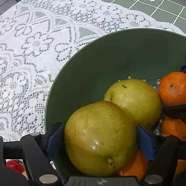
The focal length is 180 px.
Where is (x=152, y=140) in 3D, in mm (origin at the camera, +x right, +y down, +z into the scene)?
(36, 30, 104)

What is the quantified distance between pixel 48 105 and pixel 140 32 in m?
0.133

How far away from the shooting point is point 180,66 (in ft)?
0.674

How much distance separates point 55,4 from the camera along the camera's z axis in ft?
1.274

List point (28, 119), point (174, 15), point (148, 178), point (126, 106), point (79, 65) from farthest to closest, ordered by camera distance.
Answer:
point (174, 15) → point (28, 119) → point (79, 65) → point (126, 106) → point (148, 178)

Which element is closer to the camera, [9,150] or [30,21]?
[9,150]

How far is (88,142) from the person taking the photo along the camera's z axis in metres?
0.121

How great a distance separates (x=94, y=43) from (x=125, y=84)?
0.057 m

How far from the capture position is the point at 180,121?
167 millimetres

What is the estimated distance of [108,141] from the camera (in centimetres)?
11.9

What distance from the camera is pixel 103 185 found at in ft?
0.193

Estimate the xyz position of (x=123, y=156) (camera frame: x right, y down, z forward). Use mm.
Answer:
(22, 46, 122)

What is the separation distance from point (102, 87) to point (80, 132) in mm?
110

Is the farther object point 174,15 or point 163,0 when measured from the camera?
point 163,0

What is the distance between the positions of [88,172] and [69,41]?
0.800ft

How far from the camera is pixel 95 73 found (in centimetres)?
21.2

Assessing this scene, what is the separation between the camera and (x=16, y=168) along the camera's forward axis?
0.192 metres

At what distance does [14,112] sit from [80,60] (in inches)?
5.51

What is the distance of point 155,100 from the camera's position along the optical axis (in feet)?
0.578

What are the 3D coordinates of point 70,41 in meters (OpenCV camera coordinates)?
(-0.041, -0.092, 0.312)

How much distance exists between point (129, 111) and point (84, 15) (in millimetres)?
260

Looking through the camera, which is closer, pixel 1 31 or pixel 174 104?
pixel 174 104

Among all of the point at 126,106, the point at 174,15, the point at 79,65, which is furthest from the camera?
the point at 174,15
